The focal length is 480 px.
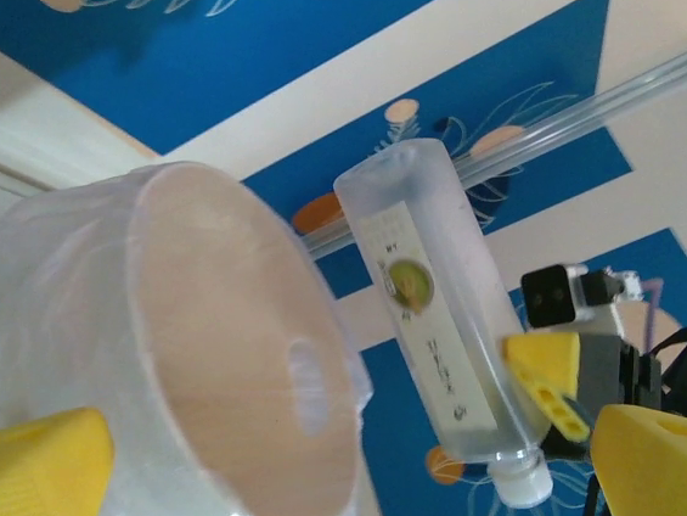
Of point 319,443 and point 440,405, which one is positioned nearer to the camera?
point 440,405

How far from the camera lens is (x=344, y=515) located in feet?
1.013

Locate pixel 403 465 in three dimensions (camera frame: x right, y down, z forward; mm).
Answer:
(101, 353, 815)

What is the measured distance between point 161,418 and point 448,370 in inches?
5.62

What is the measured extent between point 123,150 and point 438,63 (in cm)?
42.8

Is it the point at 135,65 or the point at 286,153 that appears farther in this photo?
the point at 286,153

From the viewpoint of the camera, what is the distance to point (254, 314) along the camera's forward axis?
46.1 centimetres

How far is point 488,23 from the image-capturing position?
0.599m

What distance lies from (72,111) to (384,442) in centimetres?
68.7

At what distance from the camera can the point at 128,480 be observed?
0.673 feet

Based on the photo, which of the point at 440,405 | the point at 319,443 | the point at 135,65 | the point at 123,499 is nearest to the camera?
the point at 123,499

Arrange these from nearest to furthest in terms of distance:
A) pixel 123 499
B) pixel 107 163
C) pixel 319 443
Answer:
pixel 123 499 < pixel 319 443 < pixel 107 163

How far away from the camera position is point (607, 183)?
2.661 ft

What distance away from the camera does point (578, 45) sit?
0.688 meters

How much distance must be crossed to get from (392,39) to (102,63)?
328 millimetres

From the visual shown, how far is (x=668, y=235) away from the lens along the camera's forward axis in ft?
2.498

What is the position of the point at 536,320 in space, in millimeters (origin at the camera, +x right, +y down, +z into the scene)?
(134, 44, 332)

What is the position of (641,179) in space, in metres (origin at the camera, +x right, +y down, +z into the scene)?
(0.499, -0.131, 0.794)

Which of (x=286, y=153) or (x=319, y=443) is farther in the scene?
(x=286, y=153)

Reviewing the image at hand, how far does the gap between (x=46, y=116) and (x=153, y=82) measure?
12.4 centimetres

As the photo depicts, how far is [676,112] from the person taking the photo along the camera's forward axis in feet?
2.605

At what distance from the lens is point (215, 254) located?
1.422ft

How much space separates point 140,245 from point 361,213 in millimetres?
118
